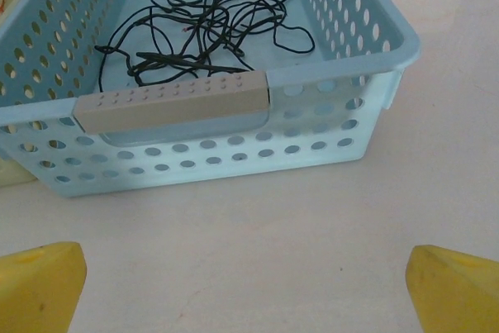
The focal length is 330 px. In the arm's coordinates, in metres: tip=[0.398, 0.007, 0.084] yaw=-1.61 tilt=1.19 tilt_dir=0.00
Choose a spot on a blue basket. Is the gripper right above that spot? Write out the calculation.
Blue basket: at (218, 164)
Going straight down, the gripper lands at: (261, 319)
Offset right in the image ≈ -0.020 m
Offset up in the image ≈ 0.074 m
Image right, in the arm's axes = (cos(yaw), sin(yaw)) = (cos(-1.61), sin(-1.61)) = (-0.039, -0.999)
Image up, in the arm's axes = (-sin(yaw), cos(yaw)) = (0.999, -0.039)
Move = offset right × image right + offset up × image up = -0.020 × (-0.039, -0.999) + 0.074 × (0.999, -0.039) = (0.075, 0.017) m
New position = tip + move = (0.398, 0.007) + (0.075, 0.017) = (0.473, 0.024) m
Distance to move = √(0.075² + 0.017²) = 0.077 m
Lined up (within 0.02 m)? 0.077 ≥ 0.02, so no
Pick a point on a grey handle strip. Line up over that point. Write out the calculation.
Grey handle strip: at (171, 103)
Going straight down, the gripper lands at: (261, 319)
Offset right in the image ≈ -0.028 m
Offset up in the image ≈ 0.062 m
Image right, in the arm's axes = (cos(yaw), sin(yaw)) = (cos(-1.61), sin(-1.61)) = (-0.039, -0.999)
Image up, in the arm's axes = (-sin(yaw), cos(yaw)) = (0.999, -0.039)
Move = offset right × image right + offset up × image up = -0.028 × (-0.039, -0.999) + 0.062 × (0.999, -0.039) = (0.063, 0.026) m
New position = tip + move = (0.398, 0.007) + (0.063, 0.026) = (0.461, 0.033) m
Distance to move = √(0.063² + 0.026²) = 0.068 m
Lined up already (within 0.02 m)? 0.068 ≥ 0.02, so no
